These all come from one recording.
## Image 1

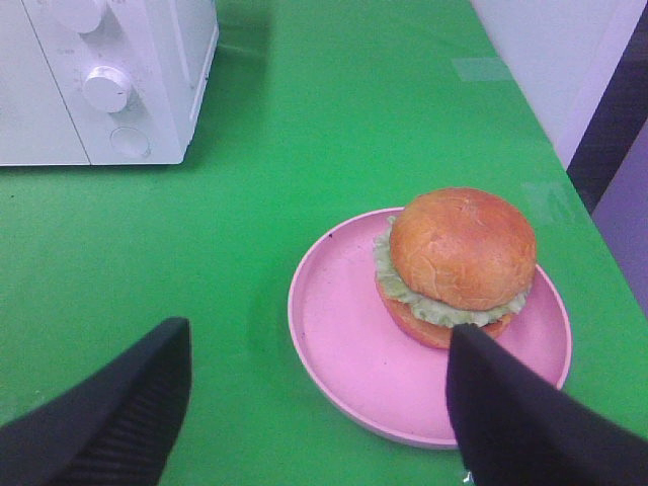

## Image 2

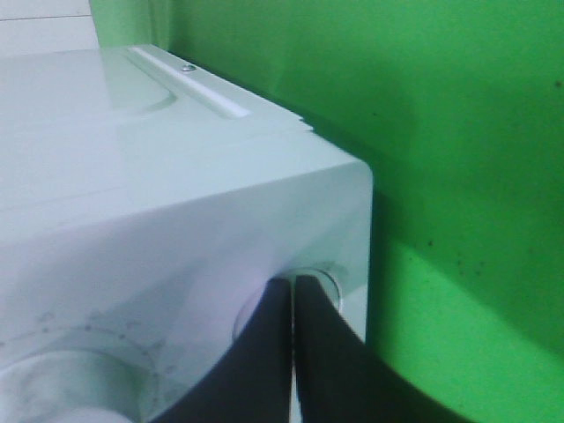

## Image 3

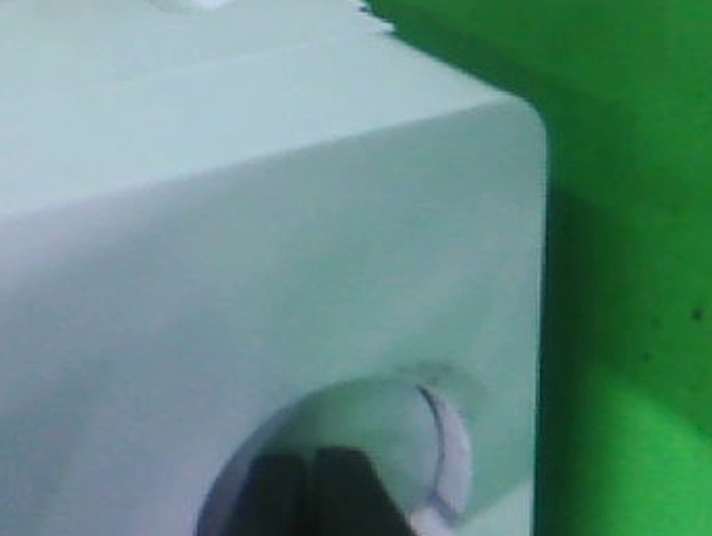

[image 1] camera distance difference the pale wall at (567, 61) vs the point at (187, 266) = 94 mm
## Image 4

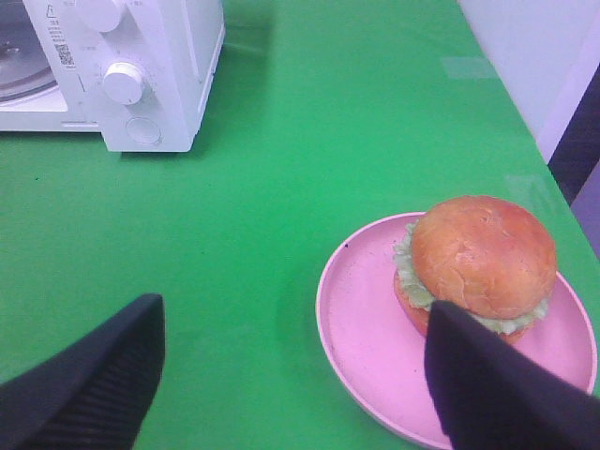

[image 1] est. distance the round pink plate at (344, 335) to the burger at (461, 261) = 112 mm
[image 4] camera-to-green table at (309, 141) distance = 554 mm
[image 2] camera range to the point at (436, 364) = 138 mm
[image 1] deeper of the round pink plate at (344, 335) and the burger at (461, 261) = The round pink plate
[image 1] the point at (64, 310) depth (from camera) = 413 mm
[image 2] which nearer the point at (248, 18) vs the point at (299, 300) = The point at (299, 300)
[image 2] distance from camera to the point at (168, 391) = 115 mm
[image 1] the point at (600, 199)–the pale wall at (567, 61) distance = 913 mm
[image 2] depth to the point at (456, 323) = 127 mm
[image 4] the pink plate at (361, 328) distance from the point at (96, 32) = 344 mm
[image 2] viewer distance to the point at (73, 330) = 98 mm
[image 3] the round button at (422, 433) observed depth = 119 mm
